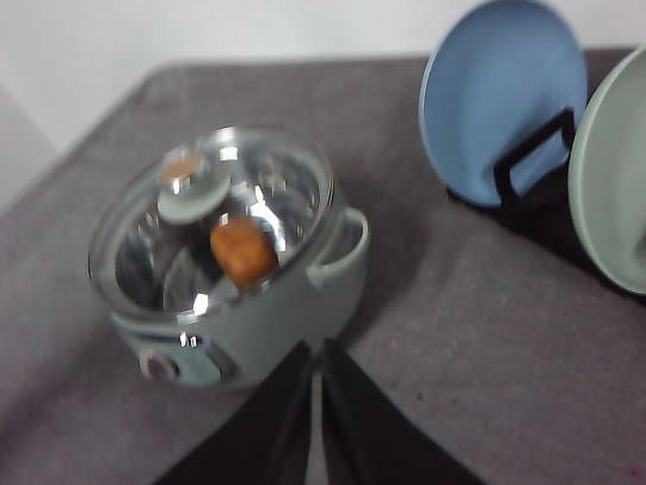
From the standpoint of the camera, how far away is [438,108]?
502 millimetres

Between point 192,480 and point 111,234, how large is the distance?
496mm

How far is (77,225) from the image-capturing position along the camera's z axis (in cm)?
80.4

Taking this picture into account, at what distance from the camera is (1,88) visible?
4.591 ft

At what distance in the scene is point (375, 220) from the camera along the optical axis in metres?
0.620

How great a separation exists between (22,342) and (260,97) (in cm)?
50.9

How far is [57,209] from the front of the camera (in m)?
0.849

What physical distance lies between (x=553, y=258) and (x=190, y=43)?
2.651 feet

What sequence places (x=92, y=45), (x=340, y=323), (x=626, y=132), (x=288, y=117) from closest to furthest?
1. (x=626, y=132)
2. (x=340, y=323)
3. (x=288, y=117)
4. (x=92, y=45)

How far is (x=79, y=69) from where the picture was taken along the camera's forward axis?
1.256 metres

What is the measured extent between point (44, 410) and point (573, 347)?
530mm

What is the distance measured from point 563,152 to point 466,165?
108 millimetres

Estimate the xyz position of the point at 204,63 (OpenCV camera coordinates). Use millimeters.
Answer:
(-234, -353, 1059)

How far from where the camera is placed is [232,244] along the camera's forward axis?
0.516m

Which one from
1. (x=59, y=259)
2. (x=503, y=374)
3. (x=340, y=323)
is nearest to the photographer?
(x=503, y=374)

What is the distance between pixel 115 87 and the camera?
1.246m

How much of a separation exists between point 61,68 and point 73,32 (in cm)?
15.5

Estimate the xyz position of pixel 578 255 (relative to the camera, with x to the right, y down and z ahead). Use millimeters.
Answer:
(228, 11, 490)

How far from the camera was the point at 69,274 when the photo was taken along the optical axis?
729 millimetres

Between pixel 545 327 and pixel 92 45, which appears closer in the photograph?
pixel 545 327

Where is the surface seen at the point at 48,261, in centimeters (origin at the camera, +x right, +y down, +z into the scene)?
(-39.0, 2.6, 76.5)

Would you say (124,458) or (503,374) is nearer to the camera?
(503,374)

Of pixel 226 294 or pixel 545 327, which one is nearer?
pixel 545 327
